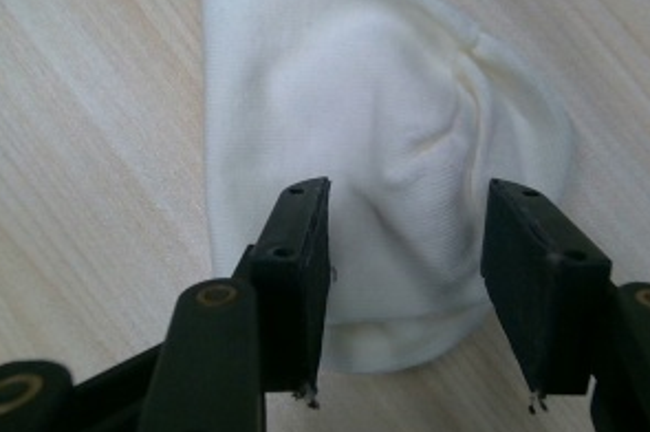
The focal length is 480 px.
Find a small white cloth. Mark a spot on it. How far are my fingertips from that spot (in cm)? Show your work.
Where the fingertips would meet: at (398, 208), depth: about 11.2 cm
Small white cloth: at (369, 95), depth: about 11.7 cm
Ahead = object depth - fingertip depth = 11.7 - 11.2 = 0.5 cm
Right of the fingertips: about -0.7 cm
Down from the fingertips: about -2.7 cm
Total distance = sqrt(ahead^2 + right^2 + down^2) = sqrt(0.5^2 + (-0.7)^2 + (-2.7)^2) = 2.8 cm
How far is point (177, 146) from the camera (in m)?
0.123
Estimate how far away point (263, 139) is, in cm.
12.0
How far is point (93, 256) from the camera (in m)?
0.123
